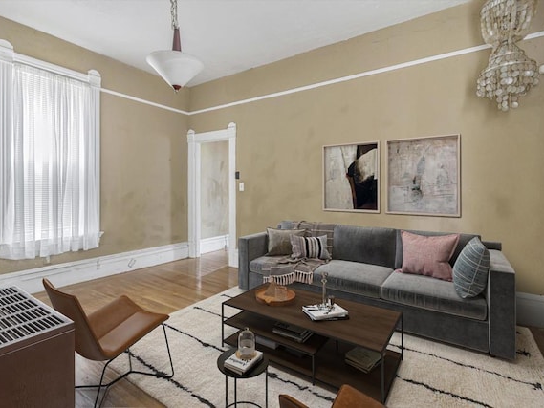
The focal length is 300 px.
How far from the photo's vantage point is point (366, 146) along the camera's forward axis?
3.83m

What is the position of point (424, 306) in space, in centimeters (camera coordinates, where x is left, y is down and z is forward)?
(-129, 87, 258)

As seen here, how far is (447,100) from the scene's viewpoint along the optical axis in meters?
3.33

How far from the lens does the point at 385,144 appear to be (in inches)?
145

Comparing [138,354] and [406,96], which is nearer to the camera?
[138,354]

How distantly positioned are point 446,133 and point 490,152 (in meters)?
0.46

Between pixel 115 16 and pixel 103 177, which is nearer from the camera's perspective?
pixel 115 16

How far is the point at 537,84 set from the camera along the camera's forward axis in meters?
2.84

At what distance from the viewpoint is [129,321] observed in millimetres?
2120

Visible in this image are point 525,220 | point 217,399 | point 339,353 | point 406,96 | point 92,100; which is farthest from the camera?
point 92,100

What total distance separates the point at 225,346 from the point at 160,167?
11.9 feet

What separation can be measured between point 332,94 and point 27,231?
13.9ft

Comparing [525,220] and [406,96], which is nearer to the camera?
[525,220]

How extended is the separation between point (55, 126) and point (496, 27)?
4962 mm

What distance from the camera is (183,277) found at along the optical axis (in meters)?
4.41

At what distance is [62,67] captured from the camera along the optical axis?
3.89 meters

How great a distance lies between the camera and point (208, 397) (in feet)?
6.19

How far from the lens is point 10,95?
340 cm

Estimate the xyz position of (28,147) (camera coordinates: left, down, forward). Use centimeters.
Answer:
(294, -68, 356)

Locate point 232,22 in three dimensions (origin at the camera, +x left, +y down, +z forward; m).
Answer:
(0.47, -2.15, 3.55)

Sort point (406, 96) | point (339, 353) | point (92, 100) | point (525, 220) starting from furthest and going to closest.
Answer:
1. point (92, 100)
2. point (406, 96)
3. point (525, 220)
4. point (339, 353)

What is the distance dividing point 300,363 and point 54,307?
161cm

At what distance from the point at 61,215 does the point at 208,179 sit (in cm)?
283
